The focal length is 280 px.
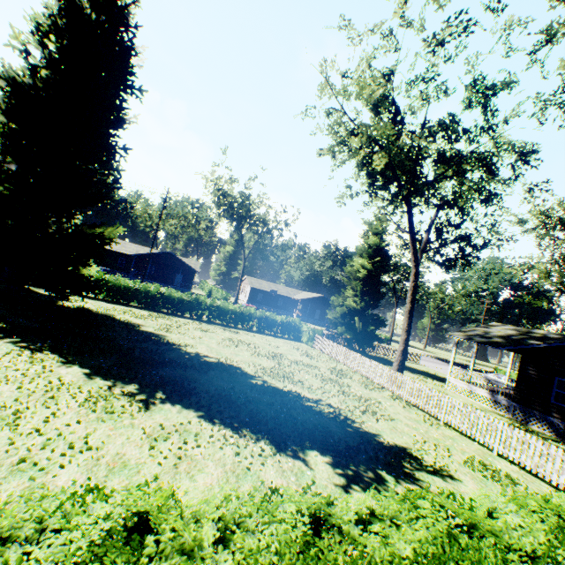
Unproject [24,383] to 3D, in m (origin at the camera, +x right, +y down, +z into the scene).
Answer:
(-7.02, 2.75, 7.68)

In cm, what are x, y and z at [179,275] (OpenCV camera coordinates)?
(-1794, -116, 4928)

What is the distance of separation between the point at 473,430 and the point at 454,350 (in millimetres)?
13273

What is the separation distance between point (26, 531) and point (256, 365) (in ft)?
43.9

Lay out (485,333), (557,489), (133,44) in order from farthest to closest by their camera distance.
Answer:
(485,333)
(133,44)
(557,489)

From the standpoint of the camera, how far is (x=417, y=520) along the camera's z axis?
12.4 ft

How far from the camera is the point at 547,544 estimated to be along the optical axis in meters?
3.77

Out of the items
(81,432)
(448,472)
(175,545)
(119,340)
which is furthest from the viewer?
(119,340)

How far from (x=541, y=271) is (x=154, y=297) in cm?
5189

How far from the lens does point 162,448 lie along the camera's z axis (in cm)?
650

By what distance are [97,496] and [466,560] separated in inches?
162

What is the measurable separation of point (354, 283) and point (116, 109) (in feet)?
87.5

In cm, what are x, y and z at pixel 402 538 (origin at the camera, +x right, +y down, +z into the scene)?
(138, 296, 327)

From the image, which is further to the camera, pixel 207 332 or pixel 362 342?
pixel 362 342

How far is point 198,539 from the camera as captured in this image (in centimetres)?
262

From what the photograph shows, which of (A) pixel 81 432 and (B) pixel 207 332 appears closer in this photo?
(A) pixel 81 432

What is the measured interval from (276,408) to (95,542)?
858cm

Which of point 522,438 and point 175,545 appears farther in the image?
point 522,438

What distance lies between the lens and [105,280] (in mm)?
23859

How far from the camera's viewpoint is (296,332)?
101 feet

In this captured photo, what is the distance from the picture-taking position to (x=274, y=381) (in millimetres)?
13633

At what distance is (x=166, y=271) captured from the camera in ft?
174

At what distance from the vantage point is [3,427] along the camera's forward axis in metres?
5.74
